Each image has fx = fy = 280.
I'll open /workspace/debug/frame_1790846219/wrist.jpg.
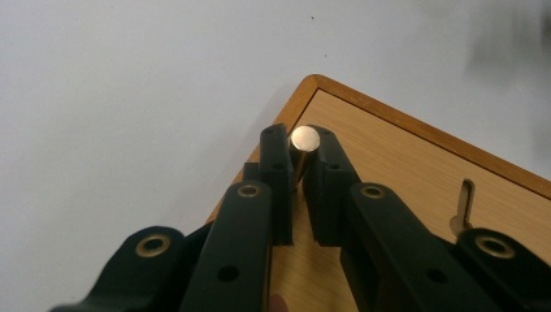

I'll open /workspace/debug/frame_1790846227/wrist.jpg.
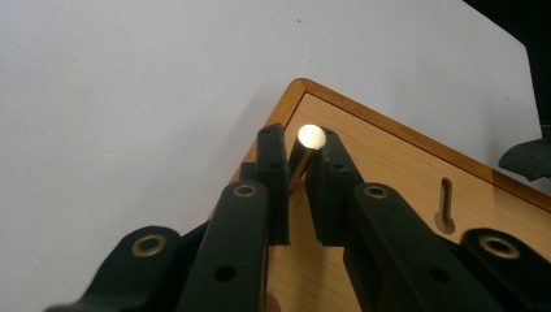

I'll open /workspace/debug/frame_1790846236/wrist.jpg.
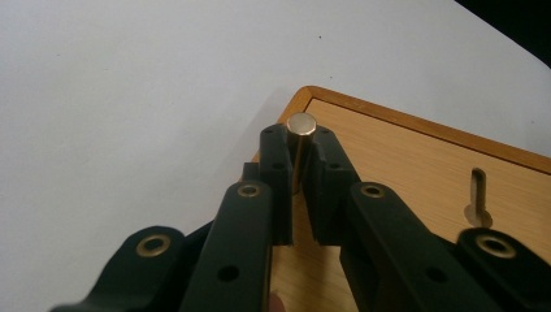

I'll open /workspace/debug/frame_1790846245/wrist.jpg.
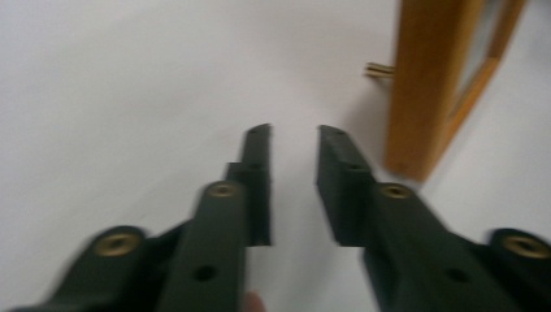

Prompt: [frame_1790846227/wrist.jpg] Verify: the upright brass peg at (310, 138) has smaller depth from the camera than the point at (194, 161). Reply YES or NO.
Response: YES

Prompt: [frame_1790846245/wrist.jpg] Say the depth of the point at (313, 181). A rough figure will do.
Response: roughly 5 inches

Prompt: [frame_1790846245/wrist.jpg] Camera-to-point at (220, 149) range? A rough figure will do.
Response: roughly 6 inches

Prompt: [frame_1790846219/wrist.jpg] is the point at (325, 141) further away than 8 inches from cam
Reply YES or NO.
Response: NO

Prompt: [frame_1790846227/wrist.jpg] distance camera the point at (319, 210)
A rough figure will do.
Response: roughly 3 inches

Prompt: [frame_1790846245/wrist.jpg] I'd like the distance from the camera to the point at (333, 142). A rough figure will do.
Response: roughly 4 inches

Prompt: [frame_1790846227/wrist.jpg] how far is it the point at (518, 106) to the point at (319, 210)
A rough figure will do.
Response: roughly 11 inches

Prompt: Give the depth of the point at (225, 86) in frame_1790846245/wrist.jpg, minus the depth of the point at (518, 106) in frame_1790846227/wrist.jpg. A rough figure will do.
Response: -4 inches

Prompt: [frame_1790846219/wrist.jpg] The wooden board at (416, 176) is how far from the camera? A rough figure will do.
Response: roughly 5 inches

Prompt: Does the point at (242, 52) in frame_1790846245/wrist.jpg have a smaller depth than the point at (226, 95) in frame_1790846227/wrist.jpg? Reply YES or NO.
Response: NO

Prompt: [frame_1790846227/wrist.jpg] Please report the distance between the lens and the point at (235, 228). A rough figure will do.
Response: roughly 2 inches

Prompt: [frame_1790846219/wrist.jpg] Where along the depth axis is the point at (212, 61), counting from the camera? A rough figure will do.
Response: roughly 7 inches

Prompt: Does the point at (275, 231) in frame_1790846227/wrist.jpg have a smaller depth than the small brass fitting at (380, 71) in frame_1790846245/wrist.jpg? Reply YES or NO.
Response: YES

